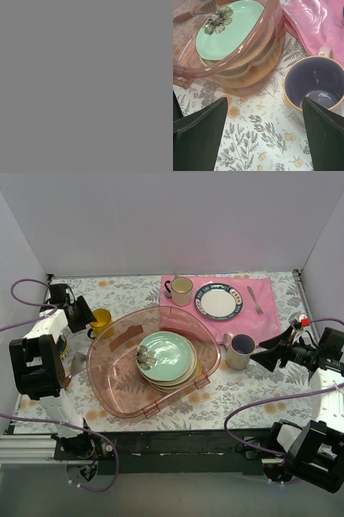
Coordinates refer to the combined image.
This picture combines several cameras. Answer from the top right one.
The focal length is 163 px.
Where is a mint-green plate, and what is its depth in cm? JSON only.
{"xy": [232, 29], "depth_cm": 41.5}
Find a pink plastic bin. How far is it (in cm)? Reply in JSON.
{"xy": [175, 68], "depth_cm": 26.1}
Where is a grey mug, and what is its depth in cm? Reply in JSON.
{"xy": [315, 83], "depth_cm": 28.4}
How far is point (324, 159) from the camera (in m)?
0.09
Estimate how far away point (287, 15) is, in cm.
40.1
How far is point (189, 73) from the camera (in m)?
0.24
